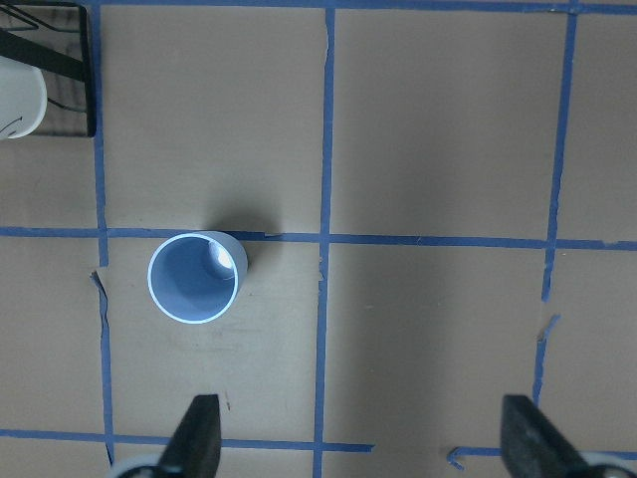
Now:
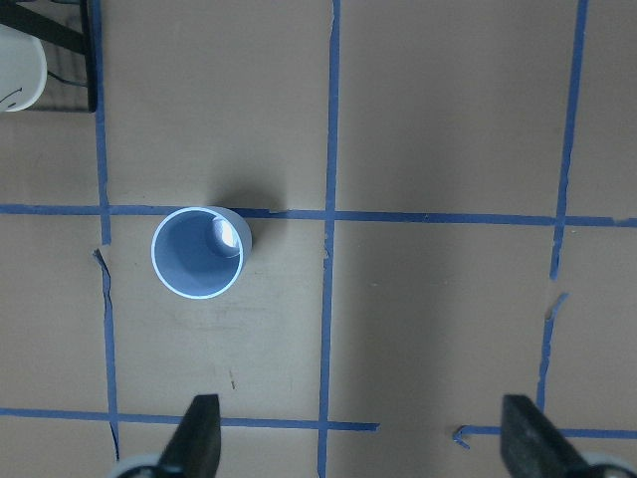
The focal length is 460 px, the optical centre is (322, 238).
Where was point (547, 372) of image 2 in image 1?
[541, 394]
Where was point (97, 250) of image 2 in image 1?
[94, 272]
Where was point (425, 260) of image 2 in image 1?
[418, 282]
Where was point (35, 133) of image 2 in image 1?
[34, 158]
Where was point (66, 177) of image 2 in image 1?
[64, 201]
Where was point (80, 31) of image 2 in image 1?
[79, 59]
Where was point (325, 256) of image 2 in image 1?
[320, 278]
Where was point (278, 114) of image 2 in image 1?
[273, 139]
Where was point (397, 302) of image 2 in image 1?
[391, 324]
